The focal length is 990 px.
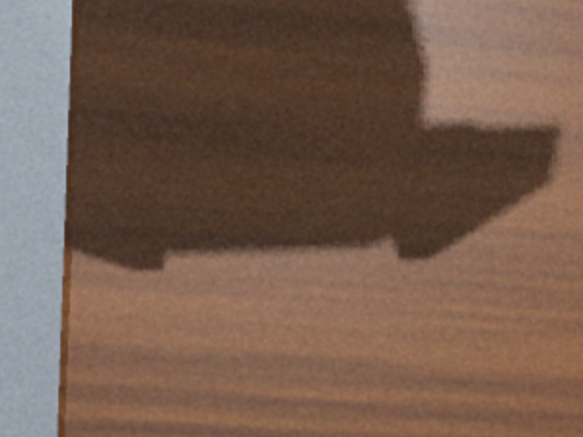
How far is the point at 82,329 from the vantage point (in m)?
0.22

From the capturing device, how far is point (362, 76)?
20.3 centimetres

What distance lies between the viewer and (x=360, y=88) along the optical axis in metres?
0.20

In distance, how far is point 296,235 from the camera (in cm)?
21.7

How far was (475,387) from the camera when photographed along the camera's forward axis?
0.778ft

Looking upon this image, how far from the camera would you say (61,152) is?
2.779ft
